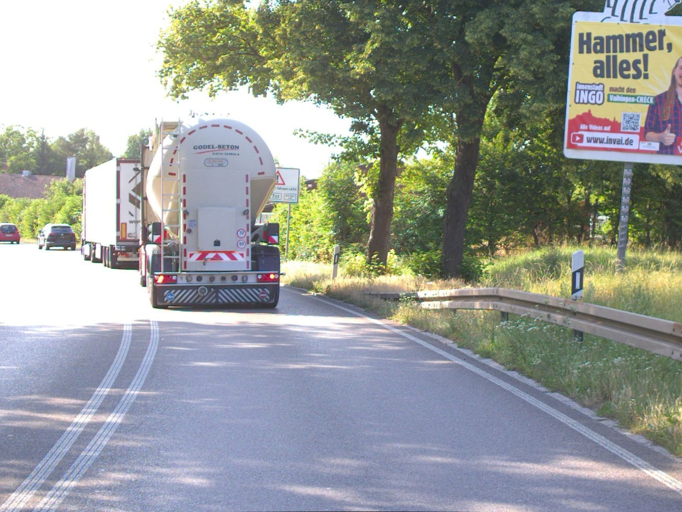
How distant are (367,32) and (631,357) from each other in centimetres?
1650

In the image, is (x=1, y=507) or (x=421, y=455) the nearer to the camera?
(x=1, y=507)

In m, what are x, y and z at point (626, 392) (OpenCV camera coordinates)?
(2.55, 1.21, 13.02)

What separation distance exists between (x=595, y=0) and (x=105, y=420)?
19115 millimetres

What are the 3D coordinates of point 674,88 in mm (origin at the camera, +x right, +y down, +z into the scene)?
(6247, -3104, 27284)

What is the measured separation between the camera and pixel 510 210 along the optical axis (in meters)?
49.0

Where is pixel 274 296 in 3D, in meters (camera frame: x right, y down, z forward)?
(-1.27, 0.77, 28.08)

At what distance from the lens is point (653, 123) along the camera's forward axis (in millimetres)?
27331

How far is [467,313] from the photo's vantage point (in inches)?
904

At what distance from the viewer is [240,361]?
17312 mm

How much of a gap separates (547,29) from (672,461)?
2031cm

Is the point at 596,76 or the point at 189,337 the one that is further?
the point at 596,76

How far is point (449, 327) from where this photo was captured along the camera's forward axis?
21.9 m

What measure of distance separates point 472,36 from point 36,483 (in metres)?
23.0

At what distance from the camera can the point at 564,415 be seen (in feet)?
40.8

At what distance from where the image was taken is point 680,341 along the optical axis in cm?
1264

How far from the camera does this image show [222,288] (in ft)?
92.3

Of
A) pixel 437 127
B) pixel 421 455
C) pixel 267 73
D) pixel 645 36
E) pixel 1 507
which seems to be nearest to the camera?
pixel 1 507

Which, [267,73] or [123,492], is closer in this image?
[123,492]

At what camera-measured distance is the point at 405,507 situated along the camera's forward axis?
8271 mm

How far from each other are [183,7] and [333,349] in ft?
54.6

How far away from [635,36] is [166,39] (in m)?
11.8

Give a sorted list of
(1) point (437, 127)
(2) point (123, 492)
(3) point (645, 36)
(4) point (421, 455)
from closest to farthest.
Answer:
(2) point (123, 492) < (4) point (421, 455) < (3) point (645, 36) < (1) point (437, 127)
